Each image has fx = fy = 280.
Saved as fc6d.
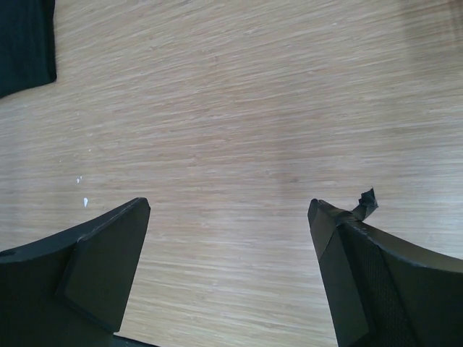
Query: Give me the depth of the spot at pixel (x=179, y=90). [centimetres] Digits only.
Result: 40.6
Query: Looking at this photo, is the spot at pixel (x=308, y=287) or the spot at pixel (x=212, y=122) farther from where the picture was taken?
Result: spot at pixel (x=212, y=122)
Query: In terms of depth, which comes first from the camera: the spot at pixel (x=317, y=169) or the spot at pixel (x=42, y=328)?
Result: spot at pixel (x=42, y=328)
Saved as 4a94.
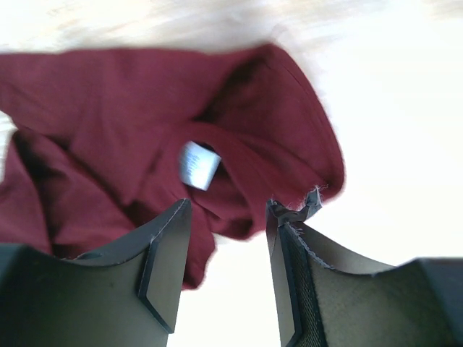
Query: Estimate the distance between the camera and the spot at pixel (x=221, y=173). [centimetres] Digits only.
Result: 19.0
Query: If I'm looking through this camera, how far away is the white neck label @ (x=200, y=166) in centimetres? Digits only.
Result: 17.9
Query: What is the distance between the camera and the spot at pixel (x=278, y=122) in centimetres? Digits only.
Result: 18.8
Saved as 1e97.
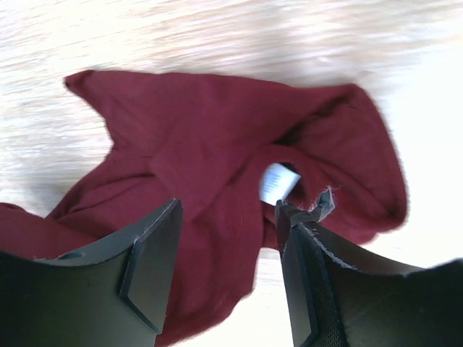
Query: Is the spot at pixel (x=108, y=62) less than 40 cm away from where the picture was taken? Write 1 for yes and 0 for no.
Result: 1
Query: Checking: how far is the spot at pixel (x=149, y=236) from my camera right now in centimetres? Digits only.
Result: 9.4
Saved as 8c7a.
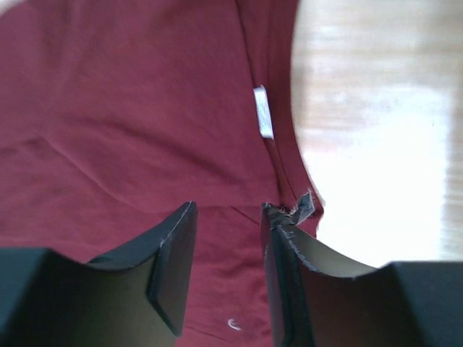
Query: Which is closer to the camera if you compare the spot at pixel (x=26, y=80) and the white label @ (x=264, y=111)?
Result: white label @ (x=264, y=111)
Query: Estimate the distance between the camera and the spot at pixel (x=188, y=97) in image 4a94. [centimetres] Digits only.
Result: 17.9
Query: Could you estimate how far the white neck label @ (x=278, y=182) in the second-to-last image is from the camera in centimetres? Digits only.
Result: 20.1
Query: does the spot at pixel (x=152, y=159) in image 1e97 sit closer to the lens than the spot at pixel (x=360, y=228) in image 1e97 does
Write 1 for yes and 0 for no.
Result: 0
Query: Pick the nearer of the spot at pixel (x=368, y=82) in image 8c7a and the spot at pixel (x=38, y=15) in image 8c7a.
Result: spot at pixel (x=368, y=82) in image 8c7a
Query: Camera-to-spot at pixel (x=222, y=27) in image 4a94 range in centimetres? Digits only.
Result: 17.7
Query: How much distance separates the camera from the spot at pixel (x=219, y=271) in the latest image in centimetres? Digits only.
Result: 26.5
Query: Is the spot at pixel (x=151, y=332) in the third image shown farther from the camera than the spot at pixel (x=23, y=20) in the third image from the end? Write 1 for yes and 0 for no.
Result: 0
